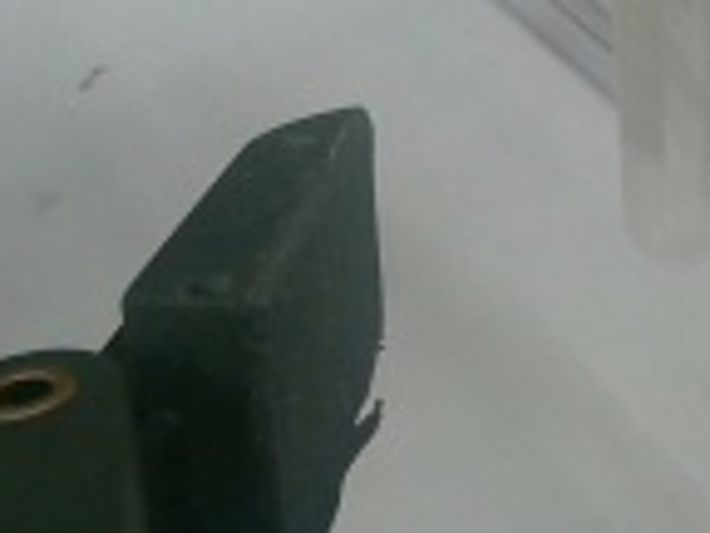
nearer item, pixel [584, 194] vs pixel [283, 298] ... pixel [283, 298]
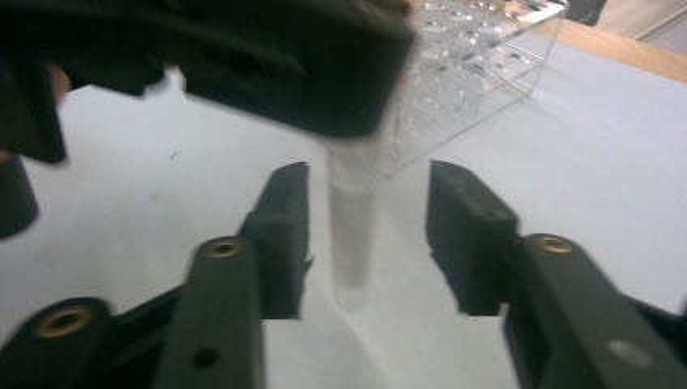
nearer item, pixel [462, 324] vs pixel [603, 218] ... pixel [462, 324]
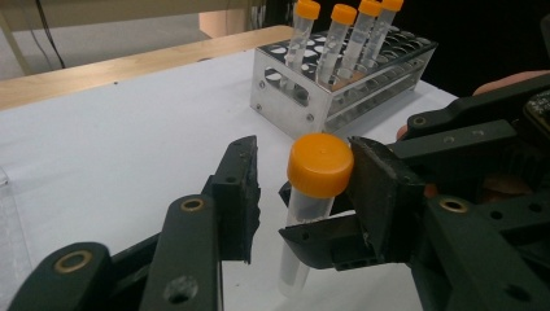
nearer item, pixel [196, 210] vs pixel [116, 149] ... pixel [196, 210]
